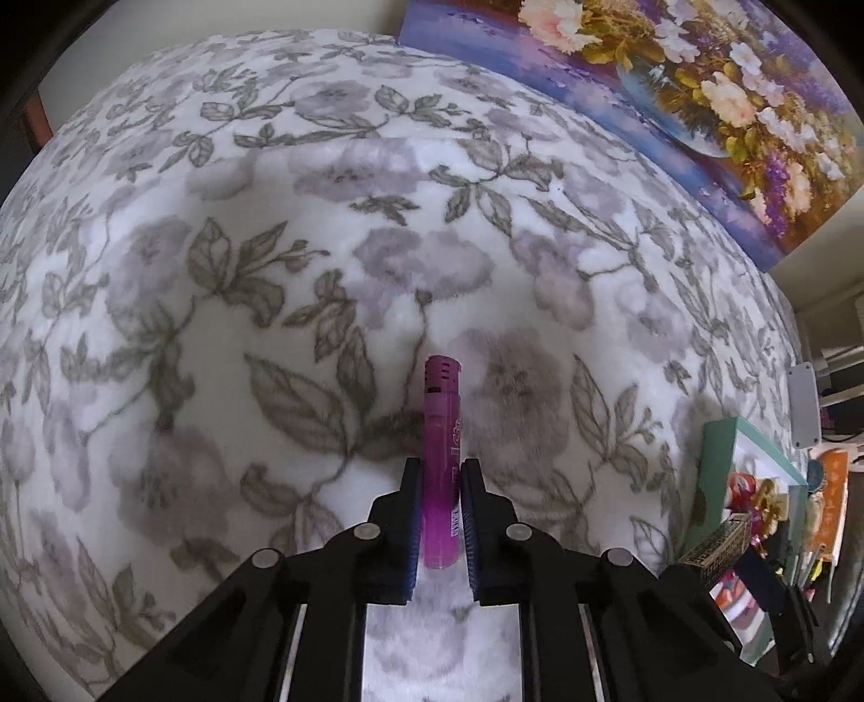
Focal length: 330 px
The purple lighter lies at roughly thirteen centimetres from the camera.
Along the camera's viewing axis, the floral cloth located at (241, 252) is fourteen centimetres out.
